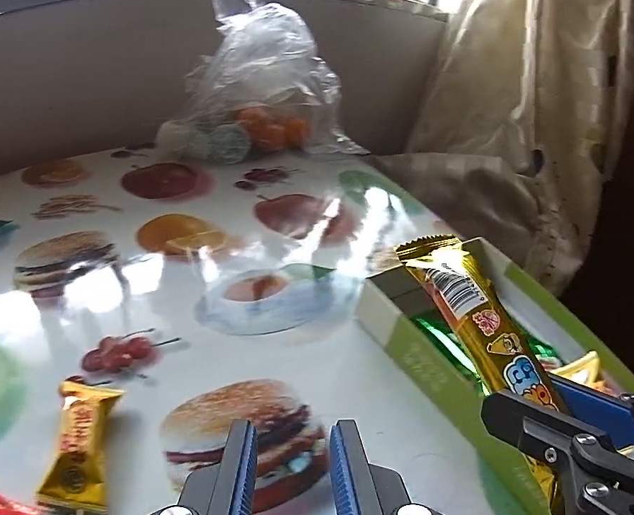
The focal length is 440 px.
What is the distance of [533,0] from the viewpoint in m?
0.552

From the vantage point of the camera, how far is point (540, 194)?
0.643 metres

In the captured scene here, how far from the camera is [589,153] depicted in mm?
604

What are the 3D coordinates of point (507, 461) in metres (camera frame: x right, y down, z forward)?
(0.117, 0.117, 0.221)

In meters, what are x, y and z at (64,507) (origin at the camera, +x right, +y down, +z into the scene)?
(-0.127, 0.122, 0.165)

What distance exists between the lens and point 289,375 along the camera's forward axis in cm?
26.7

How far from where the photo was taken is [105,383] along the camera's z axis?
0.235 m

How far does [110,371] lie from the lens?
9.57 inches

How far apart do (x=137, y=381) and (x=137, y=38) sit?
0.439m

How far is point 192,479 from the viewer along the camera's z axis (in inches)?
3.37

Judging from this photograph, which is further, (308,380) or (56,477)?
(308,380)

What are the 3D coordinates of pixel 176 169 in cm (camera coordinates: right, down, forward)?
(-15.5, -10.3, 46.7)

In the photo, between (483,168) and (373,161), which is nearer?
(483,168)

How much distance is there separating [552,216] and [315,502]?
0.622 meters

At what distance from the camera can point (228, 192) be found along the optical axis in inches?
17.27

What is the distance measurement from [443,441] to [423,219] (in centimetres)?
26.7

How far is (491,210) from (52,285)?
24.65 inches

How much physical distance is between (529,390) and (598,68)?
2.149 feet

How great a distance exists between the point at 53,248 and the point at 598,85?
766mm

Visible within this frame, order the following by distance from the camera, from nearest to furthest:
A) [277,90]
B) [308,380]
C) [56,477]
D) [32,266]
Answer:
[56,477] < [308,380] < [32,266] < [277,90]

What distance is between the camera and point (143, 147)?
1.648ft

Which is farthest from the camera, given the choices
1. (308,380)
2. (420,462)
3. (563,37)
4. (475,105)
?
(475,105)

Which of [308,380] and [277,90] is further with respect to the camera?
[277,90]
